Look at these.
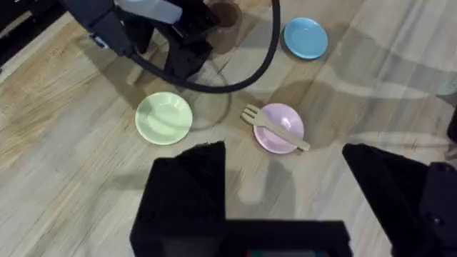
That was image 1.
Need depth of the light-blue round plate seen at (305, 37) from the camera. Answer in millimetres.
~452 millimeters
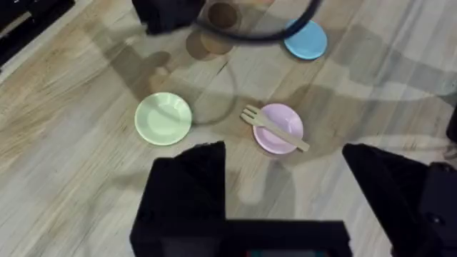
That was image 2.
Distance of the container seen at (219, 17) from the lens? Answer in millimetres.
~400 millimeters
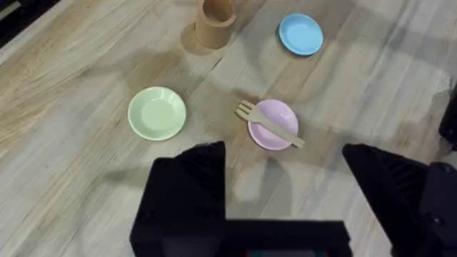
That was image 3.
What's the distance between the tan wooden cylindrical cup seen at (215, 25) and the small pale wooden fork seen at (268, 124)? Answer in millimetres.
~159 millimeters
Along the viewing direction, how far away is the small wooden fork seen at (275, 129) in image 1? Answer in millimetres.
~387 millimeters
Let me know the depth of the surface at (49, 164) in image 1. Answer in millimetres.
~342 millimeters
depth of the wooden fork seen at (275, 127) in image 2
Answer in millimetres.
~388 millimeters
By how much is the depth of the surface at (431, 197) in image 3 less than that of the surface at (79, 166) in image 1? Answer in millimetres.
236 millimeters
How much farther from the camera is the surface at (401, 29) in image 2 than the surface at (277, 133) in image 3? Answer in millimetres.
116 millimeters
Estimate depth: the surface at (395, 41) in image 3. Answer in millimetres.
~493 millimeters
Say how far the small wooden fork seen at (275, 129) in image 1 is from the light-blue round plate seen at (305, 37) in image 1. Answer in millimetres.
~184 millimeters
